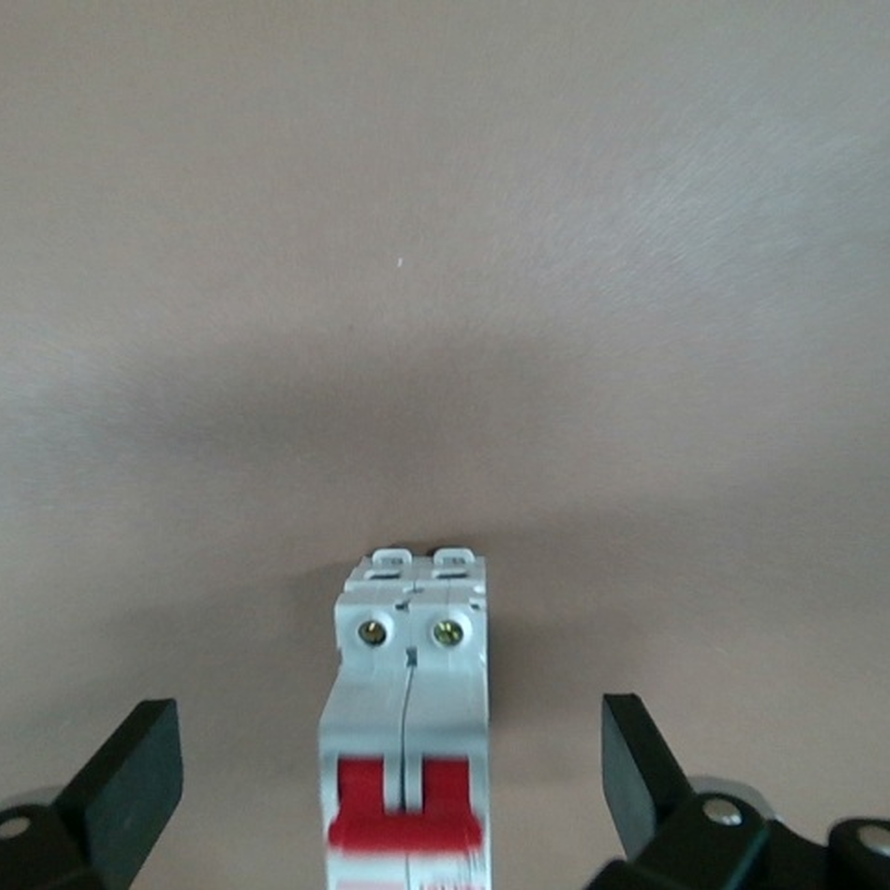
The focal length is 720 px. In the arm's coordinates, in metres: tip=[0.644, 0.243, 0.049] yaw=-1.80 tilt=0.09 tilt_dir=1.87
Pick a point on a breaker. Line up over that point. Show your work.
Breaker: pixel (403, 727)
Where the gripper would land: (391, 709)
Error right in the picture ~ 0.003 m
Error up in the picture ~ -0.001 m
Picture right, in the arm's axes = (cos(yaw), sin(yaw)) = (cos(-1.80), sin(-1.80)) = (-0.227, -0.974)
Picture up, in the arm's axes = (-sin(yaw), cos(yaw)) = (0.974, -0.227)
Move = error right * picture right + error up * picture up = 0.003 * (-0.227, -0.974) + (-0.001) * (0.974, -0.227) = (-0.002, -0.003) m
Goal = tip + move = (0.644, 0.243) + (-0.002, -0.003) = (0.642, 0.240) m
Length of the move = sqrt((-0.002)**2 + (-0.003)**2) = 0.004 m
Lined up already (within 0.02 m)? 0.004 < 0.02, so yes
